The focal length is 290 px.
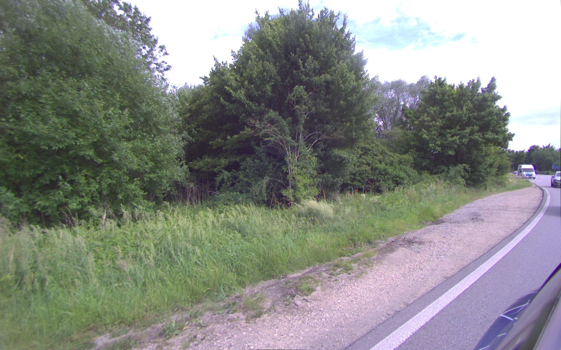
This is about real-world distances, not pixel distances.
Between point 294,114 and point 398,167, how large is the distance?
970 centimetres

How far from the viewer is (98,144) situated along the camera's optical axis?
6.93 meters

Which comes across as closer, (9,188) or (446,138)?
(9,188)

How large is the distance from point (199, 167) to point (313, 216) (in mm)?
8773

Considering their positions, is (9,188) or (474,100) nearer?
(9,188)

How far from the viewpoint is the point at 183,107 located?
14.2 meters

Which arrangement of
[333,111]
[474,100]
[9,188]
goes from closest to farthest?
[9,188], [333,111], [474,100]

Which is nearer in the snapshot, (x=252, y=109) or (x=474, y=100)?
(x=252, y=109)

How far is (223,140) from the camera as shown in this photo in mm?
13678

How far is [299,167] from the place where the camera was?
1157 cm

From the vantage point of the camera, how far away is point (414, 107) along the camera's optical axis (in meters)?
36.8

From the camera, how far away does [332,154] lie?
12.7m

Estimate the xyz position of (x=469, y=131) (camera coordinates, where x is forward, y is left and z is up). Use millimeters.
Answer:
(22687, -15056, 2991)

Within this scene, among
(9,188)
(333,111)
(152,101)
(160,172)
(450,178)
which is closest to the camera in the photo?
(9,188)

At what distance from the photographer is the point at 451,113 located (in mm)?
23280

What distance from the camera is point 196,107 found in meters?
14.9

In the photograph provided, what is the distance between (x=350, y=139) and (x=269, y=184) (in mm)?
4386

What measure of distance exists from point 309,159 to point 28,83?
29.5 ft

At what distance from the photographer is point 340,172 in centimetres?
1286

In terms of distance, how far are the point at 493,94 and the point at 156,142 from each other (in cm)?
2659

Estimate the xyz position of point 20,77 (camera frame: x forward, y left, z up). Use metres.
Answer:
(6.71, 5.94, 2.10)

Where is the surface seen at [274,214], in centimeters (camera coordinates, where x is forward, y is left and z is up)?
(832, 6, -119)

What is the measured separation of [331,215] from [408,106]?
104 feet
